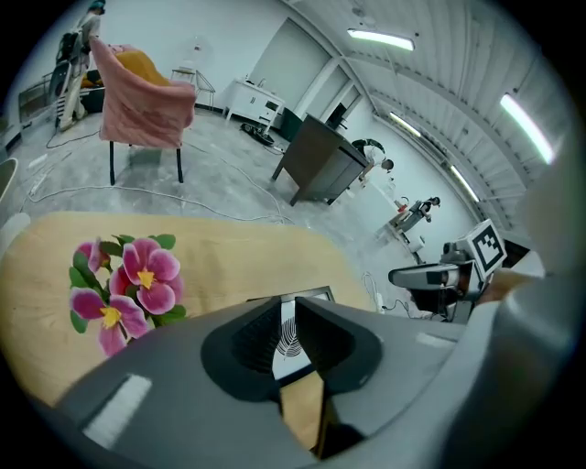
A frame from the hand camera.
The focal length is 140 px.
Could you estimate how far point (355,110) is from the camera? approx. 364.3cm
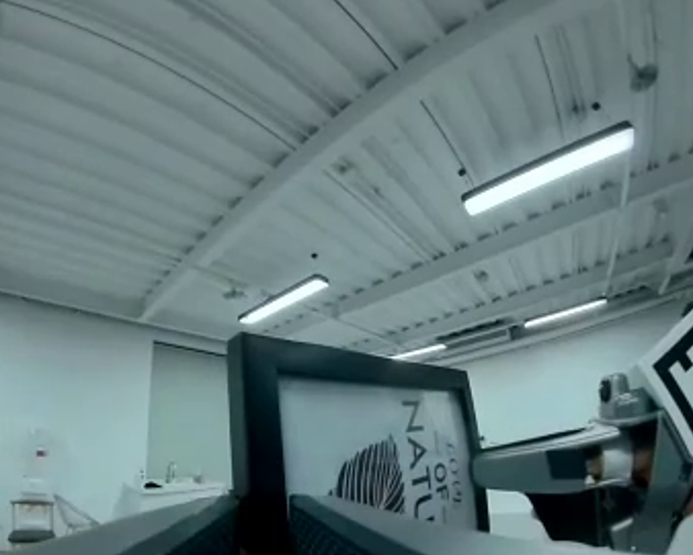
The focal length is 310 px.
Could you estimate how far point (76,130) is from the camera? approx. 135.5cm
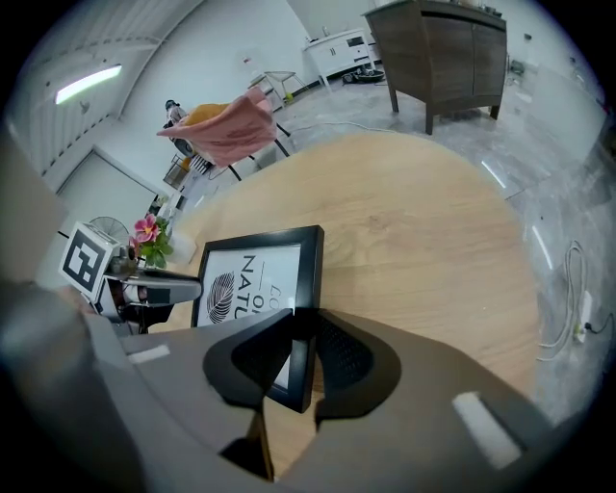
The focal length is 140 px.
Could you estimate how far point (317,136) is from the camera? approx. 110.8cm
